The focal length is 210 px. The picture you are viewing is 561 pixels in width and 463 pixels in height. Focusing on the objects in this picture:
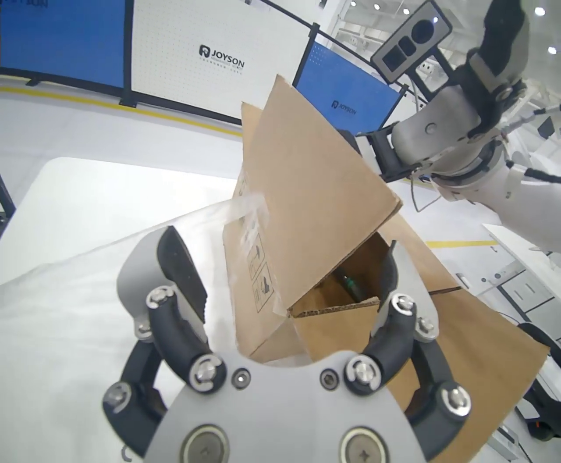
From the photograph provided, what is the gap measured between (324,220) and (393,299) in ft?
0.216

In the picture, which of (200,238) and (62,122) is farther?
(62,122)

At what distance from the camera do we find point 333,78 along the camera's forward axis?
223.0 centimetres

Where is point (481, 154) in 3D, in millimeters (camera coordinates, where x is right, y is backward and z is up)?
(173, -173, 68)

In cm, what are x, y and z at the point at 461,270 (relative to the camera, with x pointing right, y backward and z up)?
(186.7, -214.4, -41.0)

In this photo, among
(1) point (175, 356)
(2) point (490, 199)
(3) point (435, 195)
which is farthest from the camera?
(3) point (435, 195)

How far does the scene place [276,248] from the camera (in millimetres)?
188

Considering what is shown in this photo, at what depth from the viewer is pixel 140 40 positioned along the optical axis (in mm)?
1553

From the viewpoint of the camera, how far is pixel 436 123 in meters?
0.149

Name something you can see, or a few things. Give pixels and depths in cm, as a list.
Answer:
- box (307,176): 15.6 cm

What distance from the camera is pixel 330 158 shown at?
13.8cm

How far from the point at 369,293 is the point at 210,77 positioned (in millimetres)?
2347

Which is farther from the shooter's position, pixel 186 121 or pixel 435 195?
pixel 435 195

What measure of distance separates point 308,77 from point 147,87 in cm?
156.9

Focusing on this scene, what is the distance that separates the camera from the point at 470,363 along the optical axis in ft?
0.549

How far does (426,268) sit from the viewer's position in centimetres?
29.3

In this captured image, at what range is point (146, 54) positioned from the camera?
163.0cm

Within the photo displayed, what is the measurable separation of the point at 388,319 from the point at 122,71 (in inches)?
100.36
